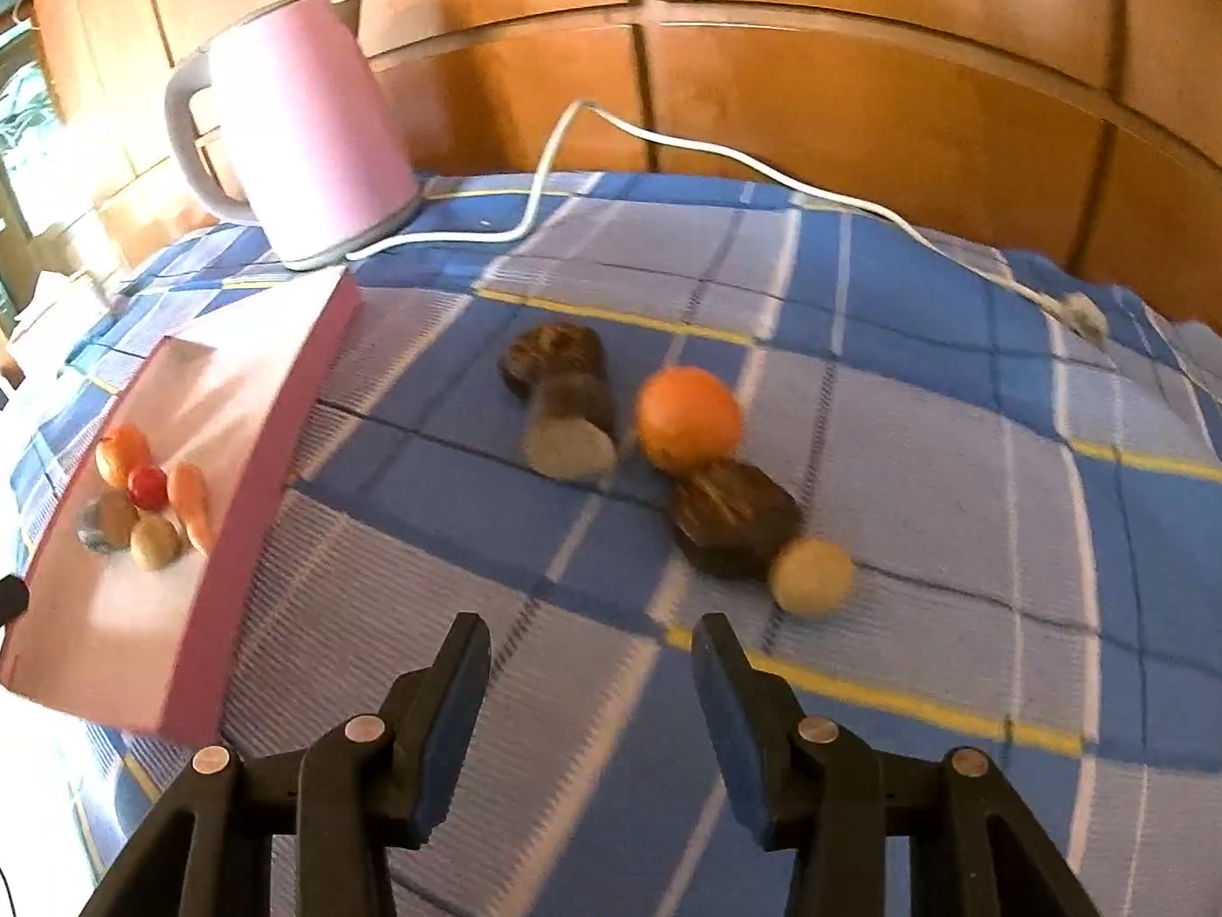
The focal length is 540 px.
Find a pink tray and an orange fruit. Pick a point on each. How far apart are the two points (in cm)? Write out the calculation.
Pink tray: pixel (235, 406), depth ≈ 27.5 cm
Orange fruit: pixel (686, 410), depth ≈ 18.6 cm
Gap across the image ≈ 25.1 cm
Depth gap = 27.5 - 18.6 = 8.9 cm
Total distance = √(gap across the image² + depth gap²) = √(25.1² + 8.9²) = 26.6 cm
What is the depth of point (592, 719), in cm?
15.1
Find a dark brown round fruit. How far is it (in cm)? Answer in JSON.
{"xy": [730, 513], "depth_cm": 16.9}
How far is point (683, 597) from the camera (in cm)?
17.6
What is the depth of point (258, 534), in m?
0.198
